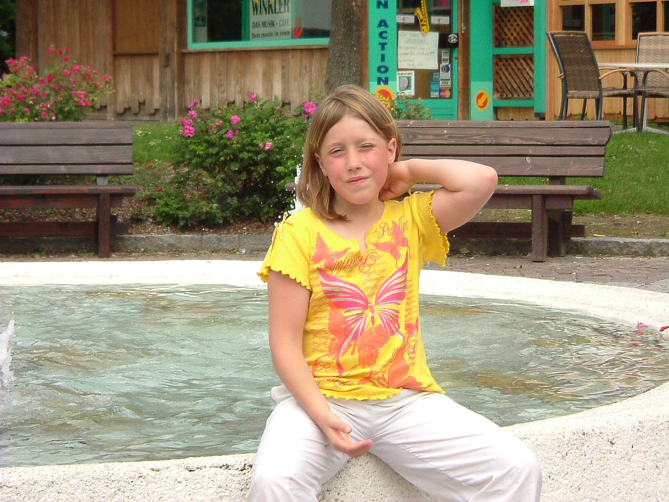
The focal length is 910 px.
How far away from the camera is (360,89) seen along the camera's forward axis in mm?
2236

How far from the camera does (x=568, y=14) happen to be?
1510cm

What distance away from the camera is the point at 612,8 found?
1493 centimetres

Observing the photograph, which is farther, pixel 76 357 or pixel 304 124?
pixel 304 124

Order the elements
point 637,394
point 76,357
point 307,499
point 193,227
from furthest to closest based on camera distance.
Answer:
point 193,227
point 76,357
point 637,394
point 307,499

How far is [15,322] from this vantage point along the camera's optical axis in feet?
13.3

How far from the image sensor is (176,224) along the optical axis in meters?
8.59

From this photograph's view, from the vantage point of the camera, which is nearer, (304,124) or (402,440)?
(402,440)

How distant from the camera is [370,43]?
12969 millimetres

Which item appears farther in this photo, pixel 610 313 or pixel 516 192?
pixel 516 192

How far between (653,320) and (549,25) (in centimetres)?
1210

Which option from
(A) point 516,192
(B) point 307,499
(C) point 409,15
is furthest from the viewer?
(C) point 409,15

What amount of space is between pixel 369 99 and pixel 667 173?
822cm

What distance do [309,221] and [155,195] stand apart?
23.0 feet

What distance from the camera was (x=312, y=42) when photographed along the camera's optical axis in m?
14.5

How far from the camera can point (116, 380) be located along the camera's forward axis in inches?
124

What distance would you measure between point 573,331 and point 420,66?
10.8 metres

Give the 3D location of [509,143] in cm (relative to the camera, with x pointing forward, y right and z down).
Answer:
(754, 145, -89)

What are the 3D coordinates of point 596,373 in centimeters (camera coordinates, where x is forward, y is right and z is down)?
(304, 88, 41)

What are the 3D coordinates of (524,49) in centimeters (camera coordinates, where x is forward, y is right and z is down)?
(1426, 299, -316)

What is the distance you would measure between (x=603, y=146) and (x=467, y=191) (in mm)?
5436

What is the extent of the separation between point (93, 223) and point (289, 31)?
7752mm

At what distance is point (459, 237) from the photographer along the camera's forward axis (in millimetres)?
7516
